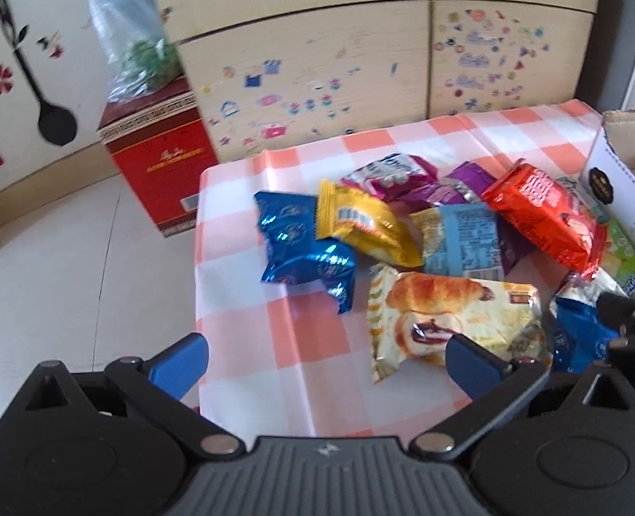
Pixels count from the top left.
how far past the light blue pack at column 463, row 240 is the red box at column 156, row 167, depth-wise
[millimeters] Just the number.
341
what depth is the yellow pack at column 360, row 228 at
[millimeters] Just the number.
243
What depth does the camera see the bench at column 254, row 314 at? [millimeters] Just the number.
273
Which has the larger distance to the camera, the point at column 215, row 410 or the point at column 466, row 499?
point at column 215, row 410
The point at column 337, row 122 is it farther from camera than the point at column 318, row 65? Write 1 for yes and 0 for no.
1
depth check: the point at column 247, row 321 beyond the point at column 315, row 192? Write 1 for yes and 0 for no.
0
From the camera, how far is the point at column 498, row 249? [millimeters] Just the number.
243
